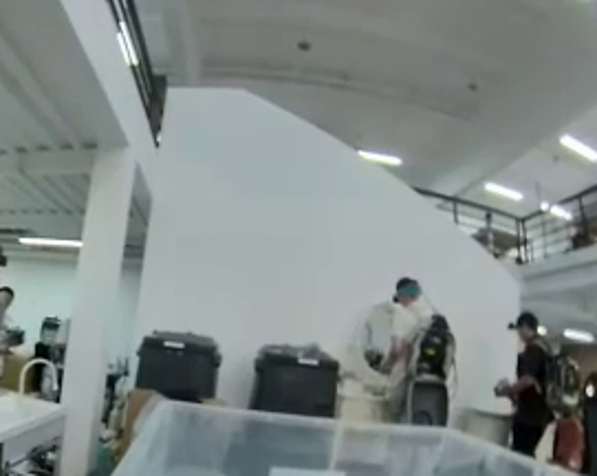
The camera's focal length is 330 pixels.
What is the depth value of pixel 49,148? 2.51 m.
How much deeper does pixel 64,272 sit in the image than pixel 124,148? 1.87 m.
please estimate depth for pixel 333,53 6.05 m.
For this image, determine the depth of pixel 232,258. 3.09 m.
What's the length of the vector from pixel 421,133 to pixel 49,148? 7.35 m.
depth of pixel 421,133 7.86 m.
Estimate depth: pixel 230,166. 3.39 m.
